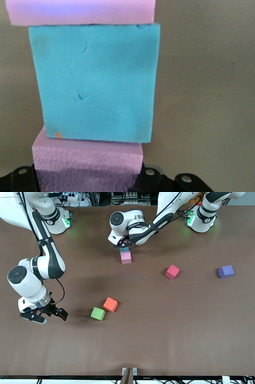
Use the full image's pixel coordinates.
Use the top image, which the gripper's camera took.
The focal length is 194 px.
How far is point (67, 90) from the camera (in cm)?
8.7
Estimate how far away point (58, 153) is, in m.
0.097
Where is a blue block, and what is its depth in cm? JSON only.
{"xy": [94, 82], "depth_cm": 8.5}
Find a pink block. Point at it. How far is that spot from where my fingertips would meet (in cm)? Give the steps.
Where the fingertips would meet: at (92, 159), depth ~ 16.4 cm
Pink block: at (87, 171), depth ~ 10.0 cm
Forward = object depth - fingertip depth = 10.0 - 16.4 = -6.4 cm
Right of the fingertips ~ 0.1 cm
Down from the fingertips ~ -1.8 cm
Total distance = sqrt(forward**2 + right**2 + down**2) = sqrt((-6.4)**2 + 0.1**2 + (-1.8)**2) = 6.6 cm
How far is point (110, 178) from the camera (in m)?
0.102
